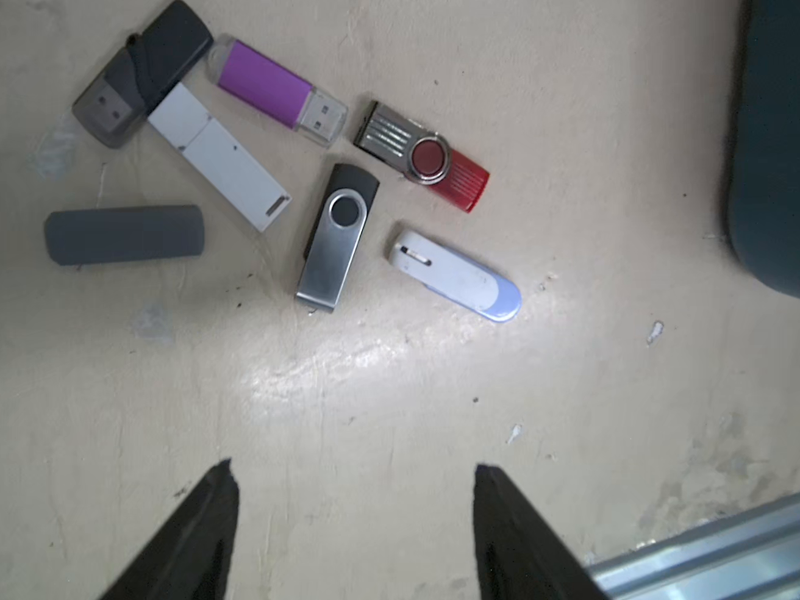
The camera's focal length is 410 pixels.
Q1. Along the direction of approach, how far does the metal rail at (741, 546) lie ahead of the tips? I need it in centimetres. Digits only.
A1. 7.0

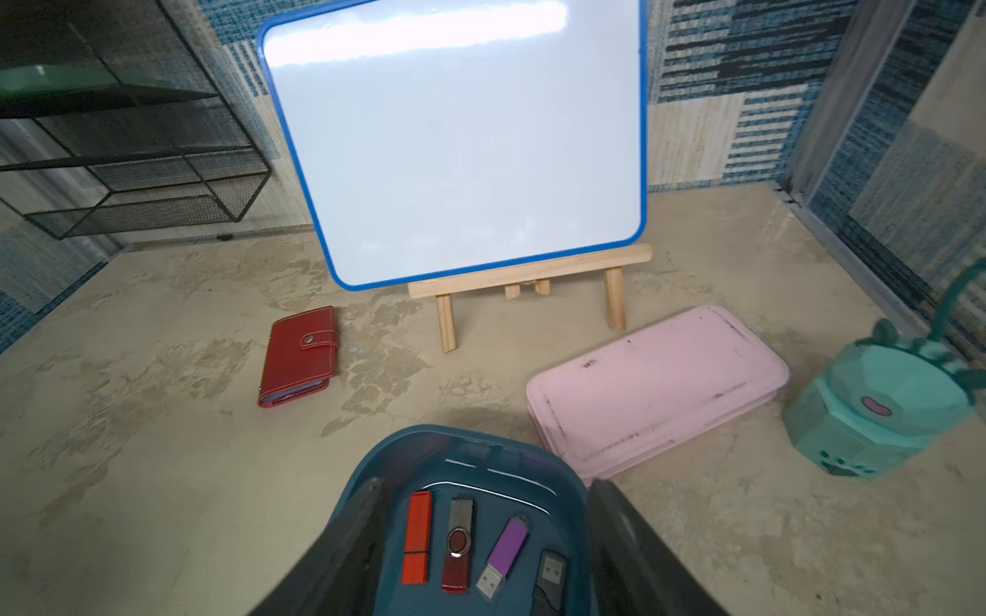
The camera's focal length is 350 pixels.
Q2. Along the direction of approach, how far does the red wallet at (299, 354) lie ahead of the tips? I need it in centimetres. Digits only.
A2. 26.1

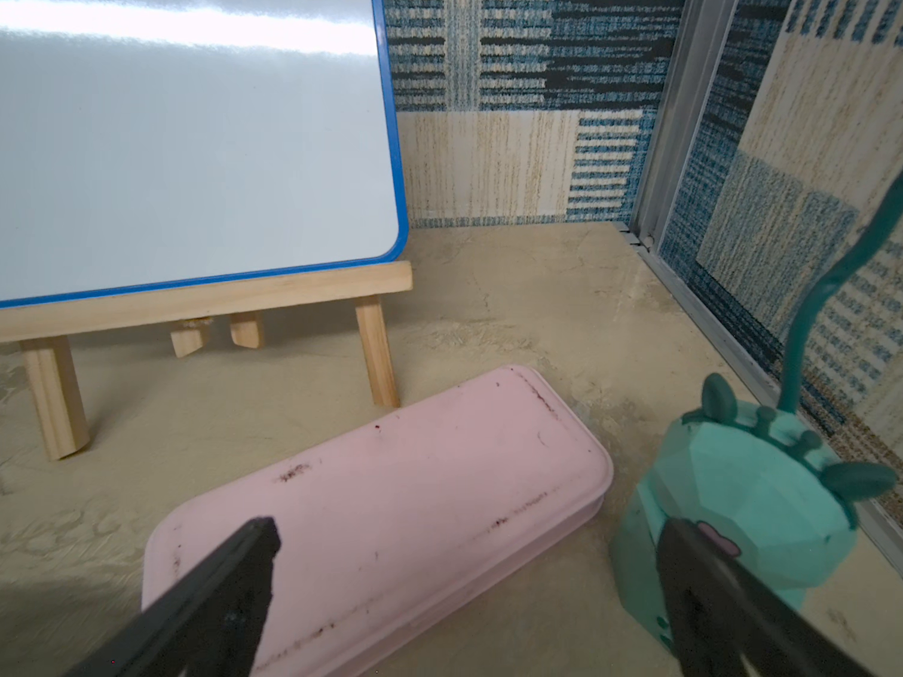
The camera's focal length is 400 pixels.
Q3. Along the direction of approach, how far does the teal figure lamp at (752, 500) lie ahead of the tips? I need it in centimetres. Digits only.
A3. 2.4

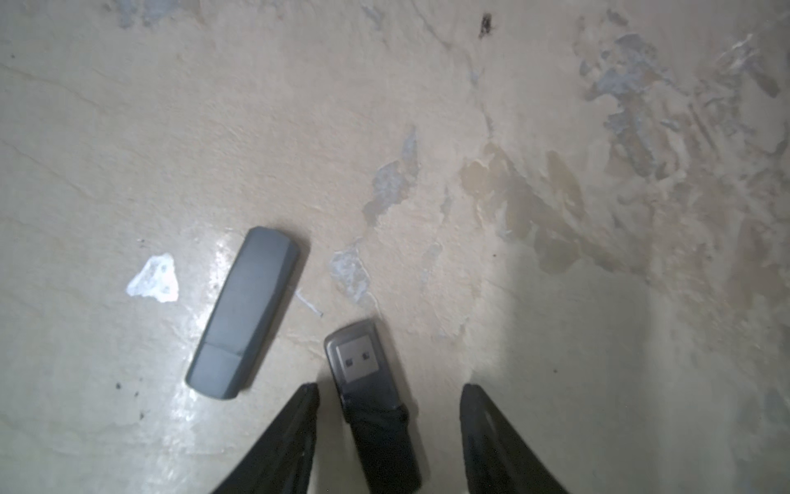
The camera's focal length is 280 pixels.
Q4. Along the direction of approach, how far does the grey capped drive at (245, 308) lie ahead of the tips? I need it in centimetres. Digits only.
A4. 1.4

